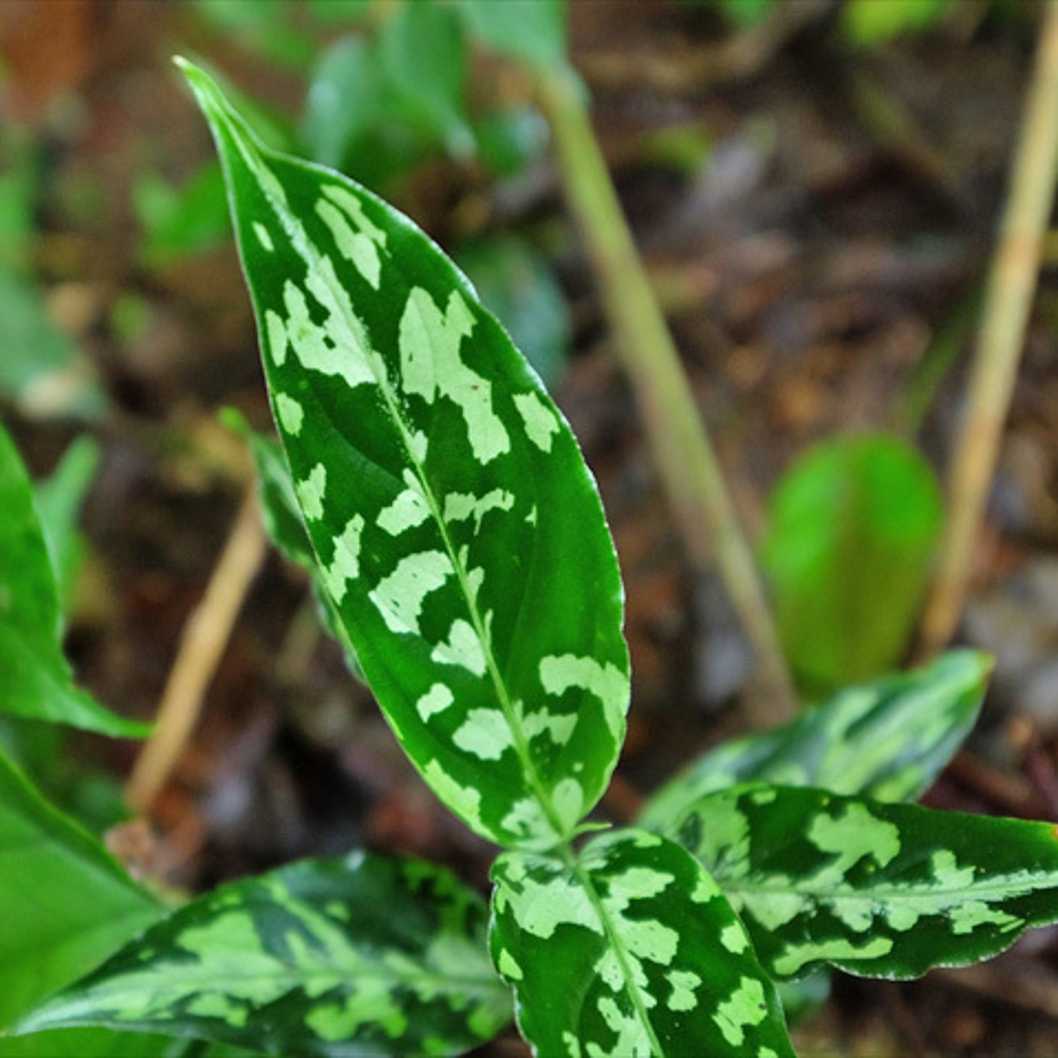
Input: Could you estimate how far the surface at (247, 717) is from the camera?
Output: It's about 35.1 cm away.
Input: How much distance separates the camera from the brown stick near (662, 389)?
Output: Approximately 35.4 cm.
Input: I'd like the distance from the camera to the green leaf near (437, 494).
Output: The depth is 18.2 cm.
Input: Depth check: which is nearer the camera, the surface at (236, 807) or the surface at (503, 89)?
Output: The surface at (236, 807).
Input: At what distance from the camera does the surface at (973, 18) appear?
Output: Roughly 40.8 cm from the viewpoint.
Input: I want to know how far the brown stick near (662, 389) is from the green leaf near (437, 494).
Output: Looks like 18.3 cm.
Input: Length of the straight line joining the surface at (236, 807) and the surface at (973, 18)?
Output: Somewhere around 30.3 cm.
